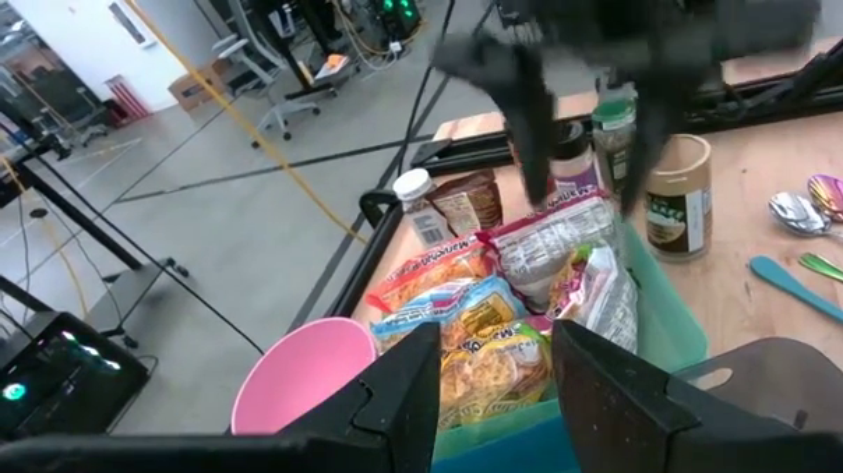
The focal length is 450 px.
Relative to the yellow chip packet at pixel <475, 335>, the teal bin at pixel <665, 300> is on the right in the image.
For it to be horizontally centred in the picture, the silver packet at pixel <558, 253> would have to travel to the left.
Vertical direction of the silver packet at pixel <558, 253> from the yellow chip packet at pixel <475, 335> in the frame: up
